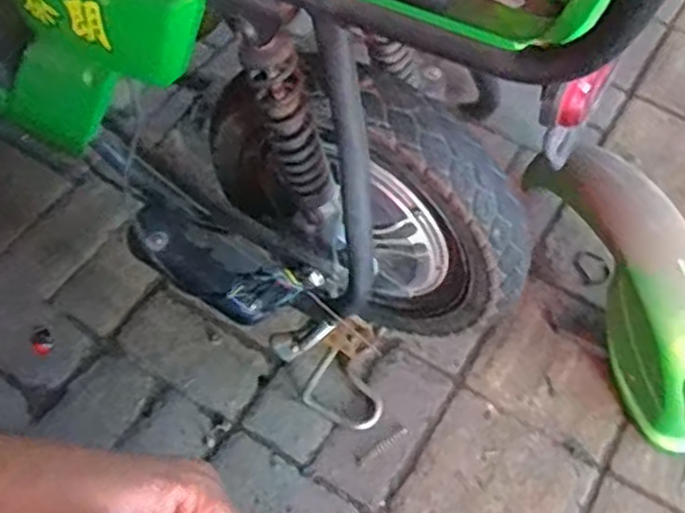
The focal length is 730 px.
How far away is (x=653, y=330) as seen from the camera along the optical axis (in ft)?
2.62

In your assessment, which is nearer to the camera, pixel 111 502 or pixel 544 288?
pixel 111 502

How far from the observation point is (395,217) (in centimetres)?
67.6

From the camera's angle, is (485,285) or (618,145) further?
(618,145)

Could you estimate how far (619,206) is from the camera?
0.85 m

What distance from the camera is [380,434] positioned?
0.86 metres

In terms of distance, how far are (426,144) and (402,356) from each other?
38.7 centimetres

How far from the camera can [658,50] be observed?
1258 mm

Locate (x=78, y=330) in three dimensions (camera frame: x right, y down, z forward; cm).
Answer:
(-33.4, 9.4, 93.4)

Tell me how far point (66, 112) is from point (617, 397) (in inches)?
28.08

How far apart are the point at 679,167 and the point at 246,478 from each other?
0.77 m

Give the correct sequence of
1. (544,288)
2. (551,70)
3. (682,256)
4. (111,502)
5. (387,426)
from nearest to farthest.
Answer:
(111,502)
(551,70)
(682,256)
(387,426)
(544,288)

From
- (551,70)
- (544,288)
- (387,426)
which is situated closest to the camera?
(551,70)

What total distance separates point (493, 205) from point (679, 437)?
44.2cm

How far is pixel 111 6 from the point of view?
1.794 feet

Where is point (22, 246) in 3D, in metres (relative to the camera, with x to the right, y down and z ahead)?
(-0.429, -0.013, 0.996)

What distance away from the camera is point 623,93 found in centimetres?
118.6

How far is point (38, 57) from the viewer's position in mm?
635

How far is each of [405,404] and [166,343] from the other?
0.31 metres

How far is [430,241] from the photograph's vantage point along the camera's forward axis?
69.6 centimetres

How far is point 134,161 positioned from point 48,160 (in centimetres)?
12.3

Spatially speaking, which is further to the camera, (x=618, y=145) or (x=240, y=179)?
(x=618, y=145)

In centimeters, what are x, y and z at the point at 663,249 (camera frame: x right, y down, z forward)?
(35.1, -0.8, 79.1)
